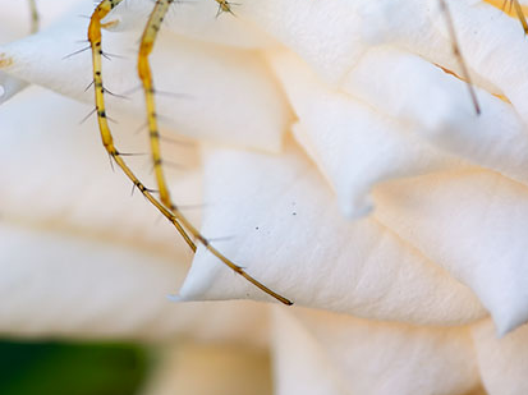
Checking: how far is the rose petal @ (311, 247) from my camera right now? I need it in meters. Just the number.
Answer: 0.102
